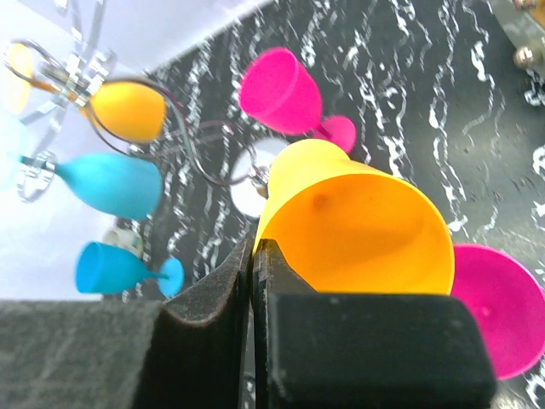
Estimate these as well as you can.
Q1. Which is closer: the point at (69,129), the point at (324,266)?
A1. The point at (324,266).

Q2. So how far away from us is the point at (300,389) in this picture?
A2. 1.2 in.

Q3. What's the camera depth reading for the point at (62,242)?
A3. 30.4 in.

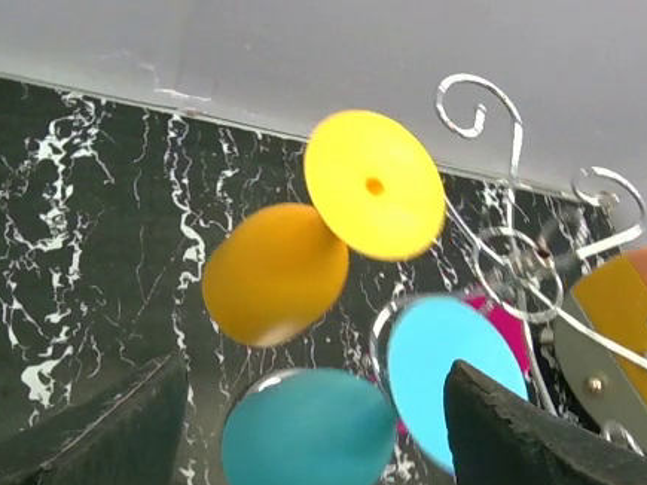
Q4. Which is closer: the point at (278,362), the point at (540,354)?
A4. The point at (278,362).

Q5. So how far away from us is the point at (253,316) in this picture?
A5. 13.8 in.

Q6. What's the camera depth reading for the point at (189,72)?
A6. 27.9 in.

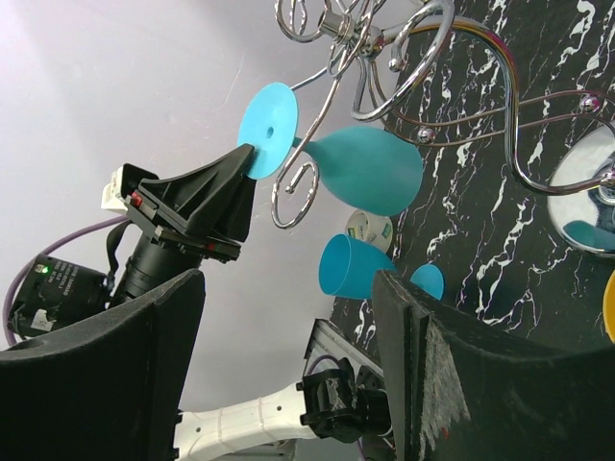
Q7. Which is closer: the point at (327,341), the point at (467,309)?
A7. The point at (467,309).

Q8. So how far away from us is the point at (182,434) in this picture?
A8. 20.2 in.

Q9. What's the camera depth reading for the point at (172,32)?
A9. 26.2 in.

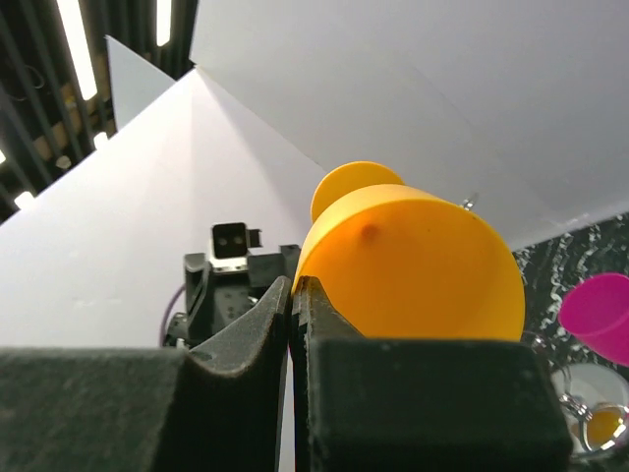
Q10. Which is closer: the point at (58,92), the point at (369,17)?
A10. The point at (369,17).

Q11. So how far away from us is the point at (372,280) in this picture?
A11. 7.5 in.

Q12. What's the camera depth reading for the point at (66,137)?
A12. 107.8 in.

